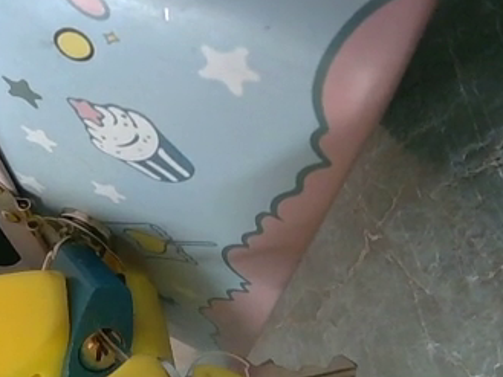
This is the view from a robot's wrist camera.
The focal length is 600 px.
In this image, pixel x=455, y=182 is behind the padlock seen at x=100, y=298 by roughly 3.0 inches.
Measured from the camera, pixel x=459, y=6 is 7.3 inches away.
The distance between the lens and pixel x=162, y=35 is 2.9 inches.
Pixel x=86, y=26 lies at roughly 3.0 inches from the camera.
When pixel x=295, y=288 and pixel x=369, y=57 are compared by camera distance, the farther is pixel x=295, y=288.
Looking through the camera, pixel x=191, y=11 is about 2.8 inches away.
